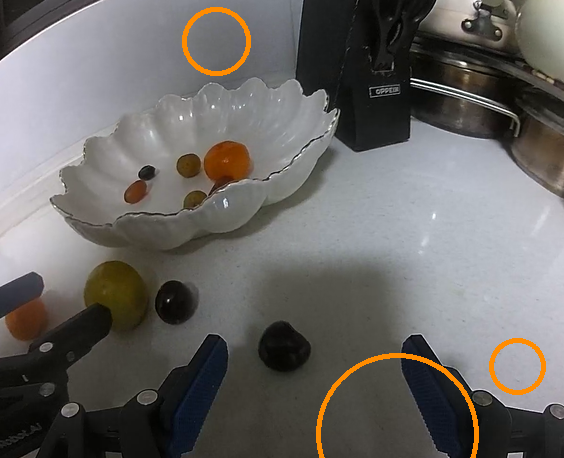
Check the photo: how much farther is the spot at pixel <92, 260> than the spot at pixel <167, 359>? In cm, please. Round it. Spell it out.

eight centimetres

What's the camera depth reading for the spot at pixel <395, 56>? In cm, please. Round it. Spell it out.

twenty-six centimetres

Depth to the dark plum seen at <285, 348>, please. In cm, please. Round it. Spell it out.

fourteen centimetres

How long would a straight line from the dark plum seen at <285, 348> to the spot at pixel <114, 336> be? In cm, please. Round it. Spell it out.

thirteen centimetres

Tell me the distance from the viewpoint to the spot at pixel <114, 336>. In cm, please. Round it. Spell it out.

eighteen centimetres

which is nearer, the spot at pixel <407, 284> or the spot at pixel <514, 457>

the spot at pixel <514, 457>

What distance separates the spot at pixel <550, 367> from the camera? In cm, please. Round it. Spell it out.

eleven centimetres

